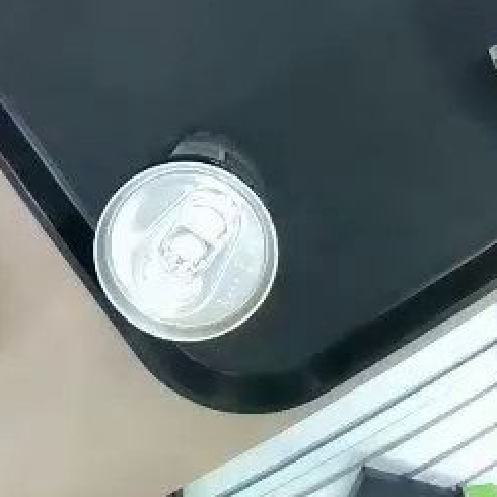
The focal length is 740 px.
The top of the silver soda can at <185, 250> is 0.119 m above the work surface.
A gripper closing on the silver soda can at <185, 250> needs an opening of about 0.052 m.
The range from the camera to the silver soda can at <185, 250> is 0.207 m.
